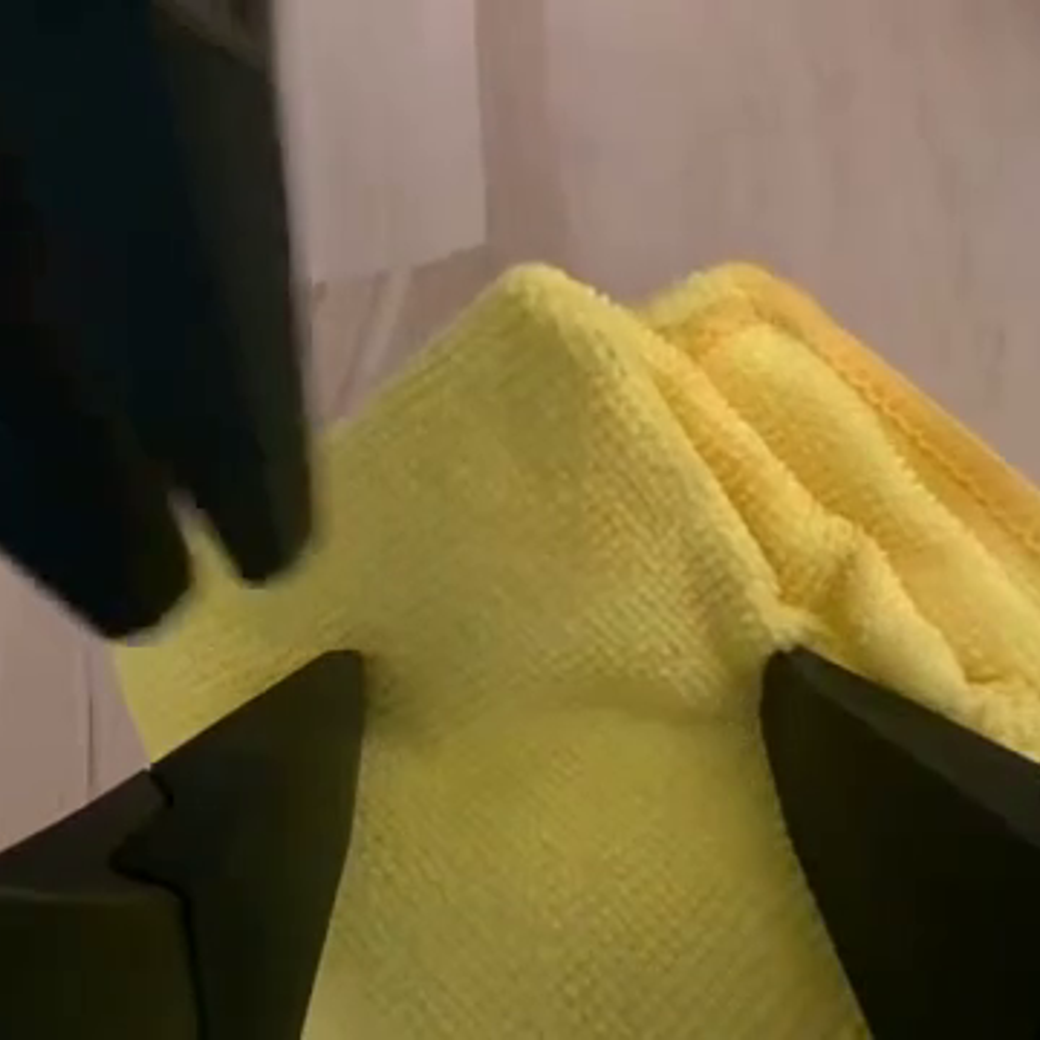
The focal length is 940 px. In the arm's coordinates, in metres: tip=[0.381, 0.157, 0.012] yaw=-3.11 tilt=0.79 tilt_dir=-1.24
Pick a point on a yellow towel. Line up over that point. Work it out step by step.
Yellow towel: at (654, 492)
Where the gripper would land: (577, 681)
Offset right in the picture ≈ 0.012 m
Offset up in the picture ≈ 0.019 m
Picture right, in the arm's axes = (cos(yaw), sin(yaw)) = (cos(-3.11), sin(-3.11)) = (-1.000, -0.032)
Picture up, in the arm's axes = (-sin(yaw), cos(yaw)) = (0.032, -1.000)
Move = offset right · picture right + offset up · picture up = 0.012 · (-1.000, -0.032) + 0.019 · (0.032, -1.000) = (-0.011, -0.019) m
New position = tip + move = (0.381, 0.157) + (-0.011, -0.019) = (0.370, 0.138) m
Length of the move = √((-0.011)² + (-0.019)²) = 0.022 m
Lined up before the move (within 0.02 m)? 0.022 ≥ 0.02, so no
